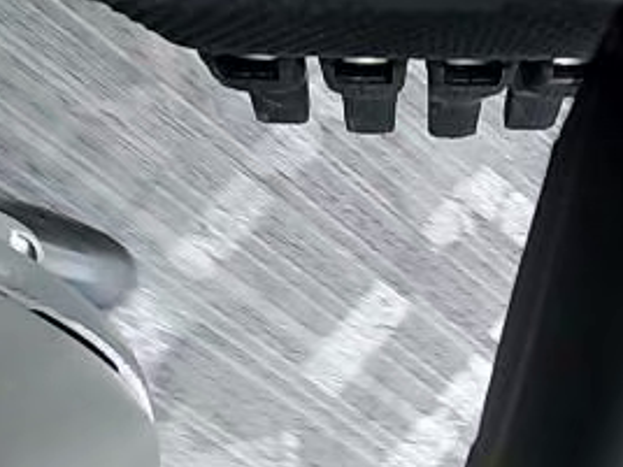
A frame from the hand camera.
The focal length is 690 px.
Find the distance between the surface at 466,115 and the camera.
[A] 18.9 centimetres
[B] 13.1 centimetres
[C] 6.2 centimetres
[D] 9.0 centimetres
B
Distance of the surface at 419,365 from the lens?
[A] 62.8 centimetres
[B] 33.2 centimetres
A
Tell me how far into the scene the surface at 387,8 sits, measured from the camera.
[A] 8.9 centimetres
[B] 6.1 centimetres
B
